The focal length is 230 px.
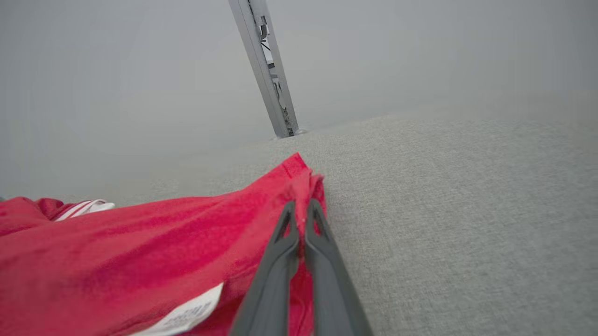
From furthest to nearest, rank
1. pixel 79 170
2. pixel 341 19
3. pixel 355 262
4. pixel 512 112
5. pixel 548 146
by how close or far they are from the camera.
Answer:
1. pixel 79 170
2. pixel 341 19
3. pixel 512 112
4. pixel 548 146
5. pixel 355 262

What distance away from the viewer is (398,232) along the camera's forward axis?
0.156m

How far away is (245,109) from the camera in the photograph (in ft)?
1.869

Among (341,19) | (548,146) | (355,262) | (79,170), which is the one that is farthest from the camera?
(79,170)

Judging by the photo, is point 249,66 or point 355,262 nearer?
point 355,262

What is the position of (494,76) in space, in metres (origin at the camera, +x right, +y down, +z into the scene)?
(0.461, -0.209, 0.516)

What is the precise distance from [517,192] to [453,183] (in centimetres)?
4.1

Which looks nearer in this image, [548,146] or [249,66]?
[548,146]

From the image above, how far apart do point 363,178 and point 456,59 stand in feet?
1.585

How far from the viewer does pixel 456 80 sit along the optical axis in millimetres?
524

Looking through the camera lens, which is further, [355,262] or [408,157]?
[408,157]

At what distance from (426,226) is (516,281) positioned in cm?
5.3

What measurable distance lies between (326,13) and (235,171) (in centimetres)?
38.6

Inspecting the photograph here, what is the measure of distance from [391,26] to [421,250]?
0.486 metres

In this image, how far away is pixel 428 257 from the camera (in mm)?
138

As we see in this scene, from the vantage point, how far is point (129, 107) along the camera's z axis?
21.84 inches

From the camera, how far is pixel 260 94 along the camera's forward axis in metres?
0.550

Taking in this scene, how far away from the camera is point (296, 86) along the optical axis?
0.546 meters

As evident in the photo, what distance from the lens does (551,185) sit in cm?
16.0

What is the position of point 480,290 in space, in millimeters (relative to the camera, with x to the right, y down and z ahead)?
(98, 66, 118)

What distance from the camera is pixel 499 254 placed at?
0.131 meters

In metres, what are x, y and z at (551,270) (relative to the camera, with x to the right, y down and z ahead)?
(0.139, 0.057, 0.117)

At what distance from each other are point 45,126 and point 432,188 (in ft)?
2.869
